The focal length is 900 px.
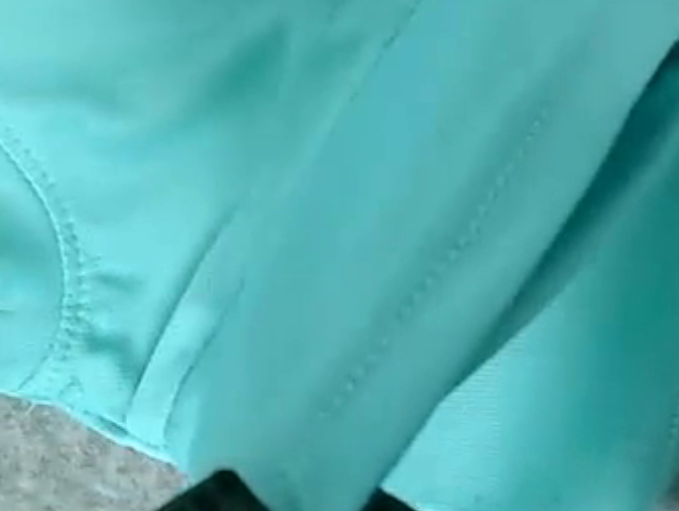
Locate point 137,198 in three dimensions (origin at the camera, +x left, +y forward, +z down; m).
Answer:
(0.043, 0.193, -0.012)

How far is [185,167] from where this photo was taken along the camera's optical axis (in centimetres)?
19.1

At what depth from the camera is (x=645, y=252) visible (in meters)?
0.170

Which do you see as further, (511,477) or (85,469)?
(85,469)

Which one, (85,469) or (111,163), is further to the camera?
(85,469)

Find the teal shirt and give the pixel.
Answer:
[360, 145]

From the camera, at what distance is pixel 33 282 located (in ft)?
0.651

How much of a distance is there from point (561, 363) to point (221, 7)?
97 millimetres

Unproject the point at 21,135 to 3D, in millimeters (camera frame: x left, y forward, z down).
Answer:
(67, 193, -25)

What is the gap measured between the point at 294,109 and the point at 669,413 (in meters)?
0.095

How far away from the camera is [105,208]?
0.194 m

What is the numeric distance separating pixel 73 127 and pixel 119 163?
0.039 feet

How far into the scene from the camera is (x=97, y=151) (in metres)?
0.192

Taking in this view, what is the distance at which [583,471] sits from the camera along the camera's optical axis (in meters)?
0.178

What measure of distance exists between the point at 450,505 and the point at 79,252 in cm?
9.6

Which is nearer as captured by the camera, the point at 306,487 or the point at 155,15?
the point at 306,487

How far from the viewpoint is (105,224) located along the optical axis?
0.195 meters

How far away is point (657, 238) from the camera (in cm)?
16.9
